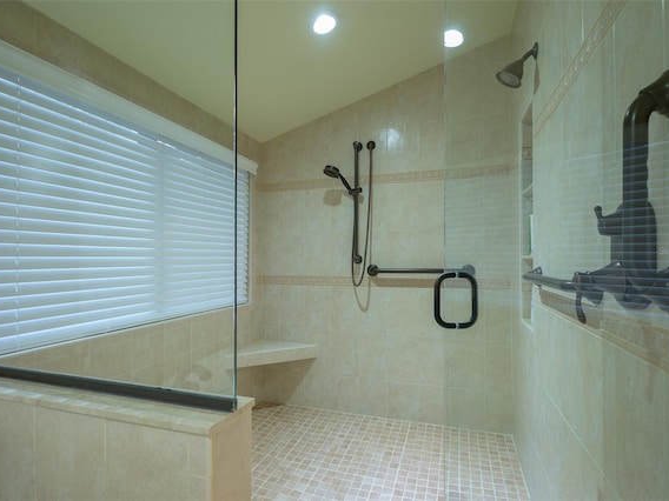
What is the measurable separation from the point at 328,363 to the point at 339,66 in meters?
2.13

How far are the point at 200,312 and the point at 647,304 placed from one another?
4.87ft

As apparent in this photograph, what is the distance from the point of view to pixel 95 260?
55.6 inches

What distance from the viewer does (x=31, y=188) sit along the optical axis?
124cm

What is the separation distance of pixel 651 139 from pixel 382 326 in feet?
6.78

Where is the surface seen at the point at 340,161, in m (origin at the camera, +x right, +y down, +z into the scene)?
(0.05, -0.69, 2.58)

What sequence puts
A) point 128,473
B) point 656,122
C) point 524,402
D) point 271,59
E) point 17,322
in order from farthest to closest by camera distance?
point 271,59 > point 524,402 > point 17,322 > point 128,473 > point 656,122

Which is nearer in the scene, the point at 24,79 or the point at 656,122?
the point at 656,122

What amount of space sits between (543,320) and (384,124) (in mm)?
1774

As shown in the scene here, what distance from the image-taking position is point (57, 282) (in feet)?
4.30

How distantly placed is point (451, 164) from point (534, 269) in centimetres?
70

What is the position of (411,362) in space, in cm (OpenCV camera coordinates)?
(55, 81, 240)

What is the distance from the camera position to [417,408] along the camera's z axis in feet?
7.80

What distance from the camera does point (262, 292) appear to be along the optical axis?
108 inches

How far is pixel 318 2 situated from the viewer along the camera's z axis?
1.65 metres

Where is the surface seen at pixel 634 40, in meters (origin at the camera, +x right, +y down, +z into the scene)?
(0.57, -0.40, 0.64)

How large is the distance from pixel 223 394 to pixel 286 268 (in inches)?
74.9

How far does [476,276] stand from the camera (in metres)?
1.60

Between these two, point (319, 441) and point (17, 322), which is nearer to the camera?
point (17, 322)

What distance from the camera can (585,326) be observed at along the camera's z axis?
0.87 metres

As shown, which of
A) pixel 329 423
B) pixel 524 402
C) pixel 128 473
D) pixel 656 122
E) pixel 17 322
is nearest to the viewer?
pixel 656 122

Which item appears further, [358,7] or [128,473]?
[358,7]

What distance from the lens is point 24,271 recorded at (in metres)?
1.22
